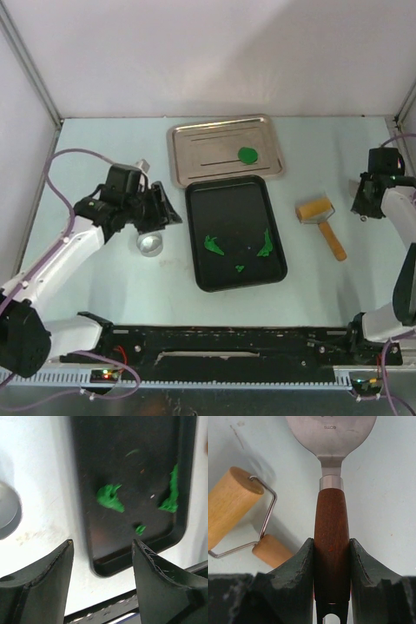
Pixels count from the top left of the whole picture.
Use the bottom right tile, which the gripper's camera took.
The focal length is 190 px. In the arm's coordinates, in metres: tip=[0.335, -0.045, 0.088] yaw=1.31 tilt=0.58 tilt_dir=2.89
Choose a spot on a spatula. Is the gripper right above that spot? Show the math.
Spatula: at (332, 515)
Where the gripper would land: (332, 542)
Gap right in the picture ≈ 0.000 m
Gap up in the picture ≈ 0.026 m
Picture right, in the arm's axes = (cos(yaw), sin(yaw)) = (cos(1.31), sin(1.31)) = (0.258, 0.966)
Picture up, in the arm's axes = (-sin(yaw), cos(yaw)) = (-0.966, 0.258)
Move = gap right * picture right + gap up * picture up = 0.000 * (0.258, 0.966) + 0.026 * (-0.966, 0.258) = (-0.025, 0.007) m
New position = tip + move = (0.335, -0.045) + (-0.025, 0.007) = (0.310, -0.038) m
Distance to move = sqrt((-0.025)^2 + 0.007^2) = 0.026 m
Lined up (within 0.02 m)? 0.026 >= 0.02, so no
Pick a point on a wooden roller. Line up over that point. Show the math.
Wooden roller: at (219, 507)
Where the gripper would land: (332, 542)
Gap right in the picture ≈ -0.111 m
Gap up in the picture ≈ 0.020 m
Picture right, in the arm's axes = (cos(yaw), sin(yaw)) = (cos(1.31), sin(1.31)) = (0.258, 0.966)
Picture up, in the arm's axes = (-sin(yaw), cos(yaw)) = (-0.966, 0.258)
Move = gap right * picture right + gap up * picture up = -0.111 * (0.258, 0.966) + 0.020 * (-0.966, 0.258) = (-0.048, -0.102) m
New position = tip + move = (0.335, -0.045) + (-0.048, -0.102) = (0.287, -0.147) m
Distance to move = sqrt((-0.048)^2 + (-0.102)^2) = 0.113 m
Lined up to begin with (within 0.02 m)? 0.113 >= 0.02, so no
